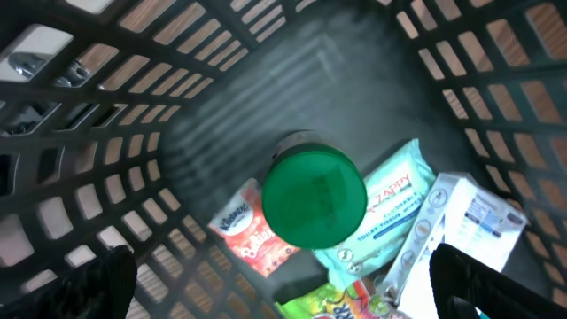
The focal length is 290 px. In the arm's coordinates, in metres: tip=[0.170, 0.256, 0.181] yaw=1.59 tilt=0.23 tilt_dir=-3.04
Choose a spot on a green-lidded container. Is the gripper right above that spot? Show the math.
Green-lidded container: at (315, 199)
Where the gripper would land: (286, 187)
Gap right in the image ≈ 0.018 m
Gap up in the image ≈ -0.007 m
Image right, in the arm's axes = (cos(yaw), sin(yaw)) = (cos(1.59), sin(1.59)) = (-0.019, 1.000)
Image up, in the arm's axes = (-sin(yaw), cos(yaw)) = (-1.000, -0.019)
Move = gap right × image right + gap up × image up = 0.018 × (-0.019, 1.000) + (-0.007) × (-1.000, -0.019) = (0.007, 0.018) m
Goal = tip + move = (0.170, 0.256) + (0.007, 0.018) = (0.177, 0.274) m
Distance to move = √(0.007² + 0.018²) = 0.019 m
Lined up (within 0.02 m)? 0.019 < 0.02, so yes
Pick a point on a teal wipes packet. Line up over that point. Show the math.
Teal wipes packet: at (395, 199)
Where the gripper would land: (286, 187)
Gap right in the image ≈ 0.090 m
Gap up in the image ≈ -0.031 m
Image right, in the arm's axes = (cos(yaw), sin(yaw)) = (cos(1.59), sin(1.59)) = (-0.019, 1.000)
Image up, in the arm's axes = (-sin(yaw), cos(yaw)) = (-1.000, -0.019)
Move = gap right × image right + gap up × image up = 0.090 × (-0.019, 1.000) + (-0.031) × (-1.000, -0.019) = (0.029, 0.091) m
Goal = tip + move = (0.170, 0.256) + (0.029, 0.091) = (0.199, 0.347) m
Distance to move = √(0.029² + 0.091²) = 0.096 m
Lined up before the move (within 0.02 m)? 0.096 ≥ 0.02, so no
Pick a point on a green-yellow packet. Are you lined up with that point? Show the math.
Green-yellow packet: at (341, 304)
Where the gripper would land: (286, 187)
Gap right in the image ≈ 0.051 m
Gap up in the image ≈ -0.129 m
Image right, in the arm's axes = (cos(yaw), sin(yaw)) = (cos(1.59), sin(1.59)) = (-0.019, 1.000)
Image up, in the arm's axes = (-sin(yaw), cos(yaw)) = (-1.000, -0.019)
Move = gap right × image right + gap up × image up = 0.051 × (-0.019, 1.000) + (-0.129) × (-1.000, -0.019) = (0.128, 0.053) m
Goal = tip + move = (0.170, 0.256) + (0.128, 0.053) = (0.298, 0.309) m
Distance to move = √(0.128² + 0.053²) = 0.139 m
Lined up (within 0.02 m)? 0.139 ≥ 0.02, so no
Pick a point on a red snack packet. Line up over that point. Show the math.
Red snack packet: at (244, 234)
Where the gripper would land: (286, 187)
Gap right in the image ≈ -0.035 m
Gap up in the image ≈ -0.061 m
Image right, in the arm's axes = (cos(yaw), sin(yaw)) = (cos(1.59), sin(1.59)) = (-0.019, 1.000)
Image up, in the arm's axes = (-sin(yaw), cos(yaw)) = (-1.000, -0.019)
Move = gap right × image right + gap up × image up = -0.035 × (-0.019, 1.000) + (-0.061) × (-1.000, -0.019) = (0.062, -0.034) m
Goal = tip + move = (0.170, 0.256) + (0.062, -0.034) = (0.232, 0.222) m
Distance to move = √(0.062² + (-0.034)²) = 0.071 m
Lined up before the move (within 0.02 m)? 0.071 ≥ 0.02, so no
